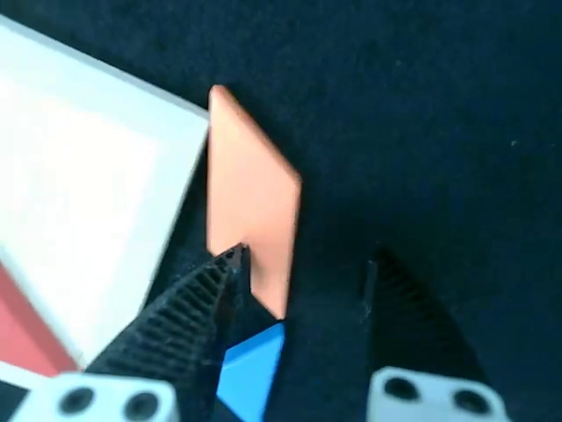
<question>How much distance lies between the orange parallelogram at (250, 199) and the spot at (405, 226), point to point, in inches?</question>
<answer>Roughly 2.0 inches in a straight line.</answer>
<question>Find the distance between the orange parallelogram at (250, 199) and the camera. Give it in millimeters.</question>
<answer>About 123 millimeters from the camera.</answer>
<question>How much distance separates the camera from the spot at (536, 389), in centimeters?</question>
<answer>Roughly 15.8 centimeters.</answer>
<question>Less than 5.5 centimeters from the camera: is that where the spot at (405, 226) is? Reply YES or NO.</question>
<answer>NO</answer>
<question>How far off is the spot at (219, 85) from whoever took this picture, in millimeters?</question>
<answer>The depth is 110 millimeters.</answer>
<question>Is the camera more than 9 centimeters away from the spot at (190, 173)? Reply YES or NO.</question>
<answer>YES</answer>
